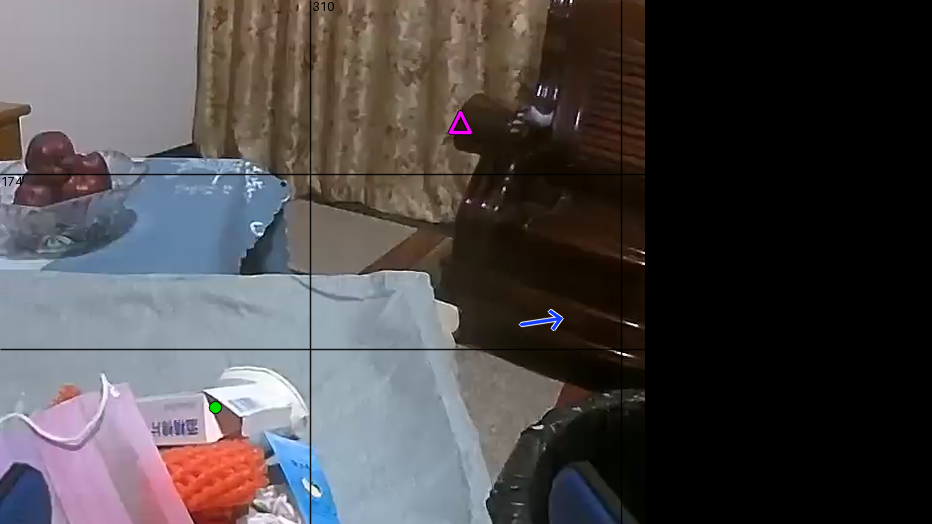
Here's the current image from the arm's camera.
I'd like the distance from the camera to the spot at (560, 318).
138 centimeters
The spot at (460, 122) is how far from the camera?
140 centimeters
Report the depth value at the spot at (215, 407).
34 centimeters
